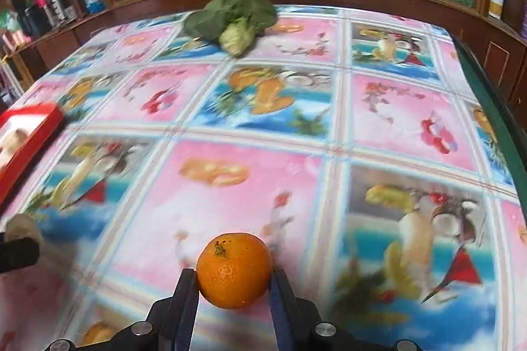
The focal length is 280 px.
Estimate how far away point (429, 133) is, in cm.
19.5
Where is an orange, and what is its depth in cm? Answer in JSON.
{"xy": [233, 269], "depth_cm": 10.8}
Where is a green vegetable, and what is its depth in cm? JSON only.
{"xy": [236, 15], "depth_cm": 30.0}
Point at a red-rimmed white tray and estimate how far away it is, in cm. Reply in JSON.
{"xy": [36, 116], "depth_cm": 32.2}
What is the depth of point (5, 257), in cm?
12.6
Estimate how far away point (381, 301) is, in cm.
13.1
